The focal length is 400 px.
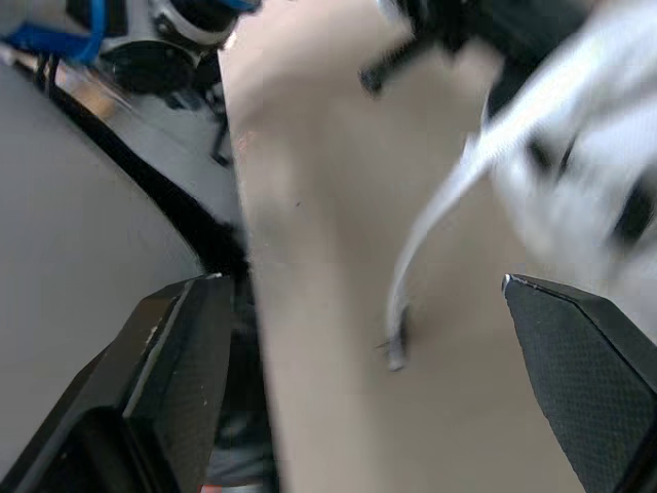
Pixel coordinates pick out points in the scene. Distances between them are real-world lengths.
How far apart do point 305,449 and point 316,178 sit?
15.6 centimetres

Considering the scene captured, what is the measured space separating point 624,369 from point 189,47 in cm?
32.4

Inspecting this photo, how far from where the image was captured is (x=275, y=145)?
0.992 ft

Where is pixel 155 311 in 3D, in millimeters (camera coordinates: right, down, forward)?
(-30, 11, 71)

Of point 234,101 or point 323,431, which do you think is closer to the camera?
point 323,431

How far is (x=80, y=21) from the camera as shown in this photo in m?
0.260

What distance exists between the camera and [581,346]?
7.2 centimetres

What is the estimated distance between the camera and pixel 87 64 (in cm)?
28.1

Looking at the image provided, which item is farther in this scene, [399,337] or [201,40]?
[201,40]

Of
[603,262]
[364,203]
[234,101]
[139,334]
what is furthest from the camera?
[234,101]

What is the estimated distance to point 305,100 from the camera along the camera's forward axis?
308mm

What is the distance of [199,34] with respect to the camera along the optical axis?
0.927 ft

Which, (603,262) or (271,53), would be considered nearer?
(603,262)

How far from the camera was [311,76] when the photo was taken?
31.9cm

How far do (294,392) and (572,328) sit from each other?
0.479 ft

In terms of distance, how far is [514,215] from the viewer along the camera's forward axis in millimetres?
166

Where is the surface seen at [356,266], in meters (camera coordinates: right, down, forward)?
(0.015, 0.010, 0.208)

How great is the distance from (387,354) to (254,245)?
12.5 centimetres

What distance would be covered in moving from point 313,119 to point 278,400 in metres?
0.191

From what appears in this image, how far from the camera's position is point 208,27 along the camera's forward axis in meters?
0.280

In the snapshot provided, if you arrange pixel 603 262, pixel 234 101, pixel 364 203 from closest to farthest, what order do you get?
1. pixel 603 262
2. pixel 364 203
3. pixel 234 101

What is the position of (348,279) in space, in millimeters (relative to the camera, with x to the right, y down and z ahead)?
(11, 17, 207)

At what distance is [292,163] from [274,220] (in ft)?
0.146
